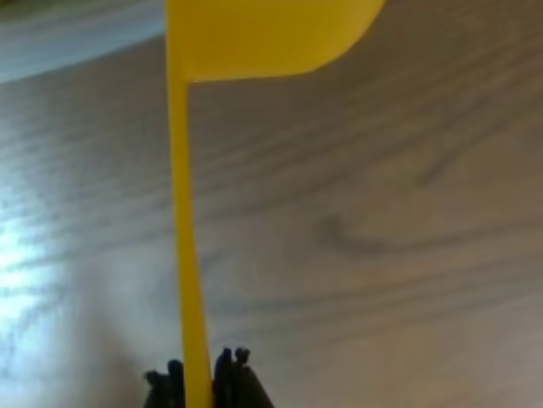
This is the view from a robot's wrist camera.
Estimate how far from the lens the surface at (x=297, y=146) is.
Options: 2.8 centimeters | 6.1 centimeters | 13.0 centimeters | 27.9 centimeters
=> 27.9 centimeters
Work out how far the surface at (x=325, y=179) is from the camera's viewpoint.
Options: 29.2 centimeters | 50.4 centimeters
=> 29.2 centimeters
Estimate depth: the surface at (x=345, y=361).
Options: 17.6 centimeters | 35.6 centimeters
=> 35.6 centimeters
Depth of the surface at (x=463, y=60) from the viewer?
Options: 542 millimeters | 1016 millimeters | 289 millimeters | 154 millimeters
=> 289 millimeters
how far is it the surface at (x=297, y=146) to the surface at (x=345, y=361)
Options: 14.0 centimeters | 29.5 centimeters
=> 14.0 centimeters
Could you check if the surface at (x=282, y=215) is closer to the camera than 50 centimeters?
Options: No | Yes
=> Yes
